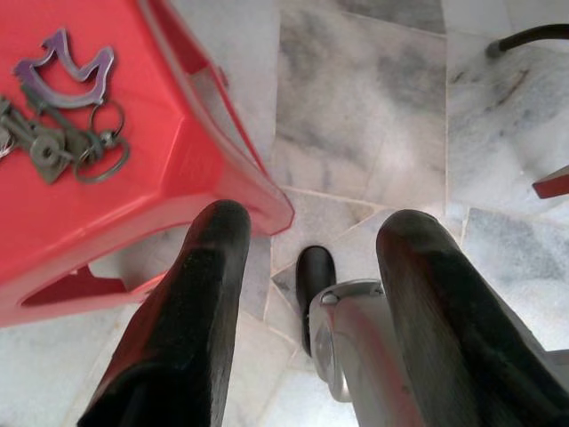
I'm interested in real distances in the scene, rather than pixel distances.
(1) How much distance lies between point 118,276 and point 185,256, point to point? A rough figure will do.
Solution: Approx. 0.68 m.
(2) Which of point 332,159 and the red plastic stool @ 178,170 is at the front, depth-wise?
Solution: The red plastic stool @ 178,170.
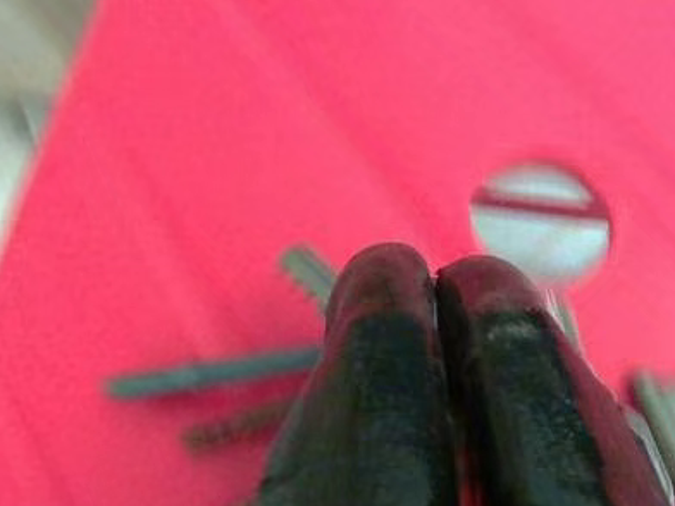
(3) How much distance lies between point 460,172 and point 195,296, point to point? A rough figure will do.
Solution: Approx. 0.07 m.
